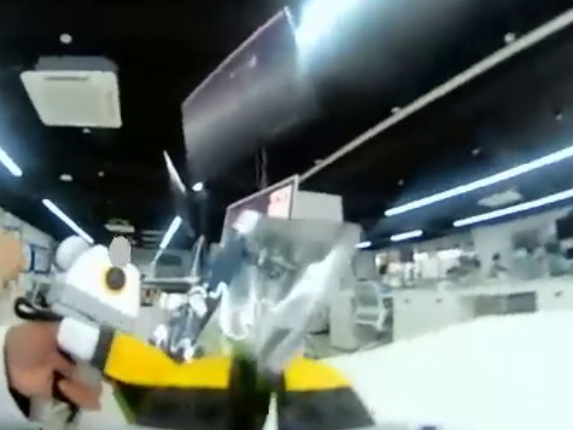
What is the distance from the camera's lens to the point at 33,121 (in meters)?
2.401

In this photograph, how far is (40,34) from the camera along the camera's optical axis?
54.59 inches

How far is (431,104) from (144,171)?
4009mm

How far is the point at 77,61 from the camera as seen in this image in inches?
70.49

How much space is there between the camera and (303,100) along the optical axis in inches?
26.15

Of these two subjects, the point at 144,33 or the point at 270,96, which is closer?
the point at 270,96

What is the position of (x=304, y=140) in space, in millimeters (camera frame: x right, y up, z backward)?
(250, 971, -3798)

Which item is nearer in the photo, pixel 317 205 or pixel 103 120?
pixel 103 120

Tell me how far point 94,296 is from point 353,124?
355.8 centimetres

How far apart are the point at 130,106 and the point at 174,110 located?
1.556 feet

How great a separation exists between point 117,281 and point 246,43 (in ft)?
2.598

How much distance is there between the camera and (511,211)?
4.148 m

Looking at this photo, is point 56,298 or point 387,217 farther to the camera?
point 387,217

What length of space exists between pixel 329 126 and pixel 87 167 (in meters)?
3.510

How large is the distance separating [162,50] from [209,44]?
0.386 metres

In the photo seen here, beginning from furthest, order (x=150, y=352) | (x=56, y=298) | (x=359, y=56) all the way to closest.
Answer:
(x=359, y=56) → (x=56, y=298) → (x=150, y=352)

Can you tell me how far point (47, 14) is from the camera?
1249 mm

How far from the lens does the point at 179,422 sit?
6.2 cm

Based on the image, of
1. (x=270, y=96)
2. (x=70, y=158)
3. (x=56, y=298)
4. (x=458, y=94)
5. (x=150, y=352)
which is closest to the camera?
(x=150, y=352)

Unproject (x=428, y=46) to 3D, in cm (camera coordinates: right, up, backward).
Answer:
(126.3, 145.3, -206.9)

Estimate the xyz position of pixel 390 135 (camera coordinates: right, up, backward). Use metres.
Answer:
(1.363, 1.027, -3.632)

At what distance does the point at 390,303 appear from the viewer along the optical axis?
3118 millimetres

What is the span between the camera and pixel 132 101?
255.2 cm
